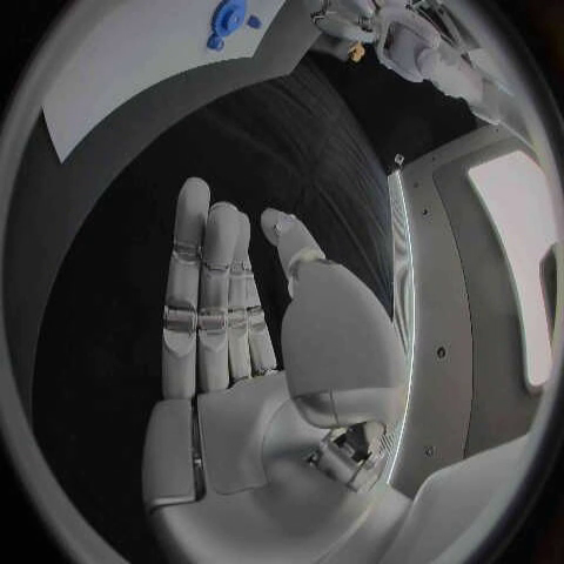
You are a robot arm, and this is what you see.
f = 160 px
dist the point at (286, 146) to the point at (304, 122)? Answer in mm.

The distance is about 368mm.

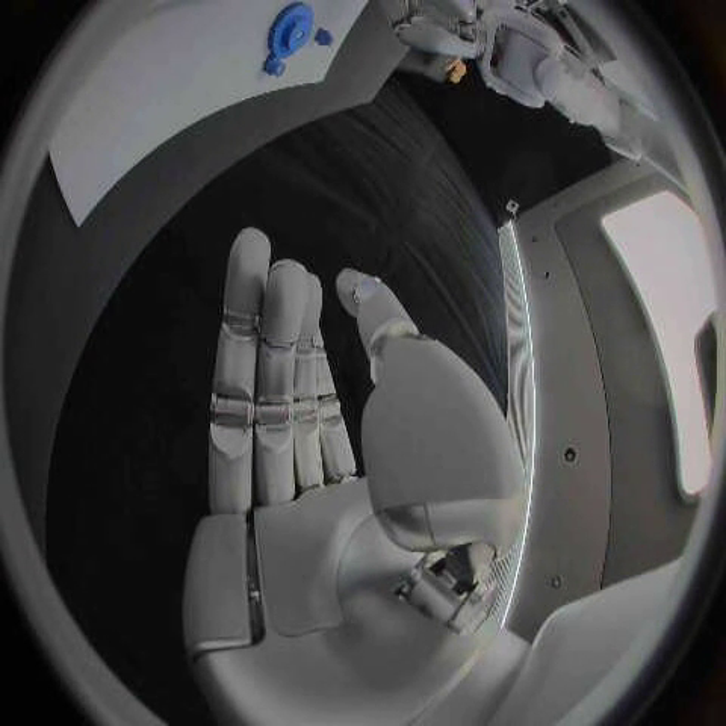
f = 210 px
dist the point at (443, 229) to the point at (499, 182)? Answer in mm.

The distance is about 1838mm.

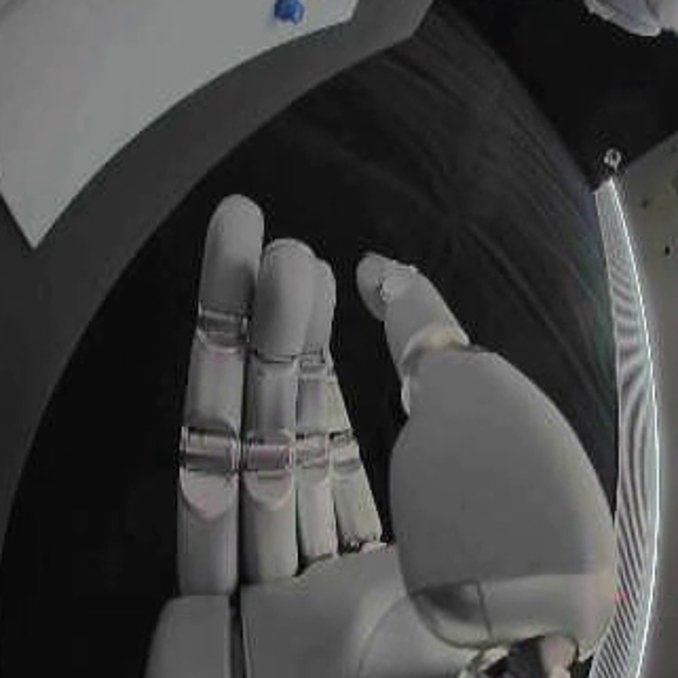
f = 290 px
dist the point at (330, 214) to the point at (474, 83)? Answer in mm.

The distance is about 1261mm.

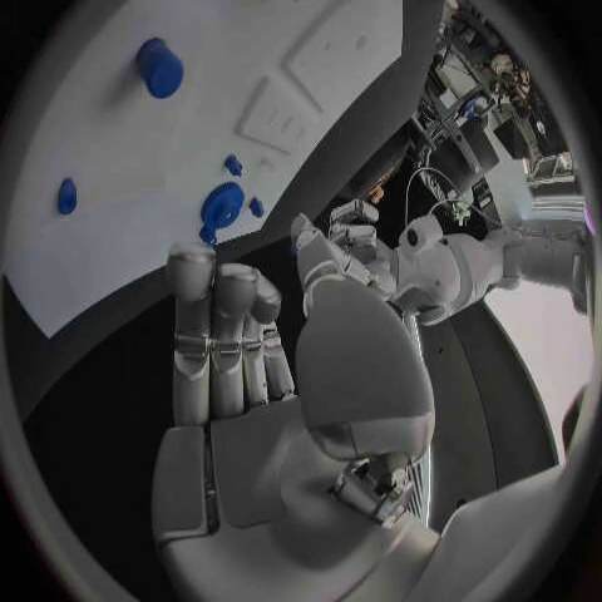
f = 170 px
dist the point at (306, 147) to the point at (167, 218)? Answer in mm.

The distance is about 212mm.

